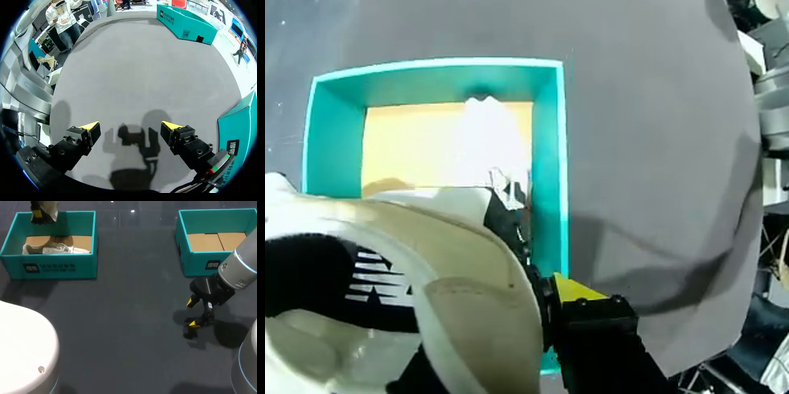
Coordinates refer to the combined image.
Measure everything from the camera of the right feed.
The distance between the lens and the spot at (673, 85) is 41.9 centimeters.
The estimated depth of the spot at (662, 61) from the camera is 41.4 centimeters.
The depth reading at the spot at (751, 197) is 46.7 centimeters.
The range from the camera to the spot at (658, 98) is 41.5 centimeters.
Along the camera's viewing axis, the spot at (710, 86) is 43.4 centimeters out.
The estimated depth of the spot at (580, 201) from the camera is 40.3 centimeters.
